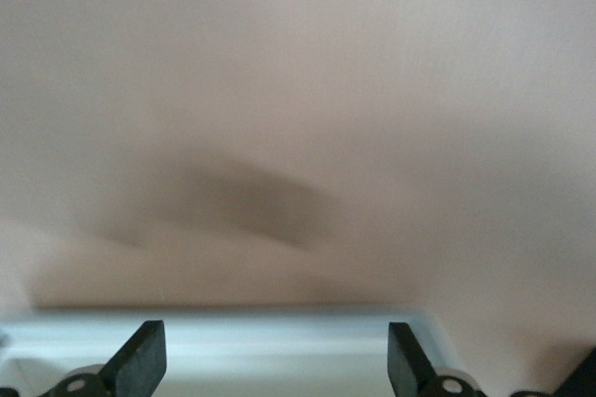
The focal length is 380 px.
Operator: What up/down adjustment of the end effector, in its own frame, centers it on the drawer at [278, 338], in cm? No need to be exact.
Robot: 3 cm down
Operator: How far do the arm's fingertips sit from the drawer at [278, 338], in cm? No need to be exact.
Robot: 7 cm
